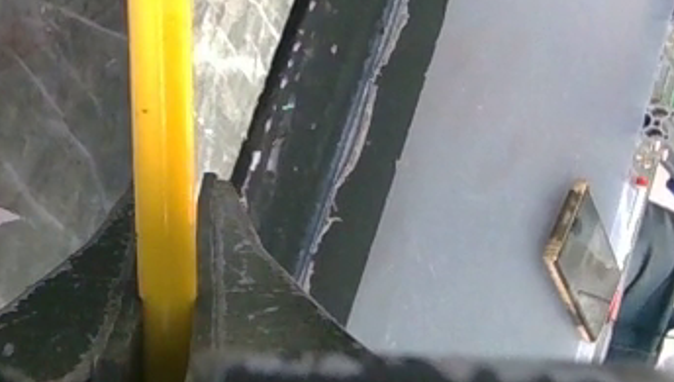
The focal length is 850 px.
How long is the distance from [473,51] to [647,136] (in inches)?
14.16

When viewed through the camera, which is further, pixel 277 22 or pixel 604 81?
pixel 604 81

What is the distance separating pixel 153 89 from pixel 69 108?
0.252 metres

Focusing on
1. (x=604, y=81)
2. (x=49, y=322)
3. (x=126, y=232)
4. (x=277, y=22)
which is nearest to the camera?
(x=49, y=322)

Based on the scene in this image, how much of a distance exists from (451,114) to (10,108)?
1.029ft

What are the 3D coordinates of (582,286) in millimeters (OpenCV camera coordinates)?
(205, 79, 761)

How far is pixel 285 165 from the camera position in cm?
42.9

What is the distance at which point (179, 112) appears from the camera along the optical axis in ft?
0.277

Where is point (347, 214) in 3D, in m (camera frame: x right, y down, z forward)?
(0.005, 0.012, 0.475)

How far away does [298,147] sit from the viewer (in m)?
0.433

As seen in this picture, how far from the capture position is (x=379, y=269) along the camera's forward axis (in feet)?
1.686

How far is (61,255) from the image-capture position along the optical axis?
33.3cm

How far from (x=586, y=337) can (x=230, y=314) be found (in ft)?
2.529

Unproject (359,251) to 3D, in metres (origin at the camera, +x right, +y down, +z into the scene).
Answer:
(0.011, 0.033, 0.492)

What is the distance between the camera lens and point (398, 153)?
1.658 ft

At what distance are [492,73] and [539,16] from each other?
7.5cm

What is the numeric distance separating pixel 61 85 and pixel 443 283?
335 mm

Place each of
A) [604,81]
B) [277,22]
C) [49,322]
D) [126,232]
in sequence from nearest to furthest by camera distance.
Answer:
[49,322]
[126,232]
[277,22]
[604,81]

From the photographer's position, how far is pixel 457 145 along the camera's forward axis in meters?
0.561

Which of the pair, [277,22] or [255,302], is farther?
[277,22]

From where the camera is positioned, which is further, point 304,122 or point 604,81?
point 604,81

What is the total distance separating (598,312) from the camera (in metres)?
0.806

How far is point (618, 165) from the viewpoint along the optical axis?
2.633ft
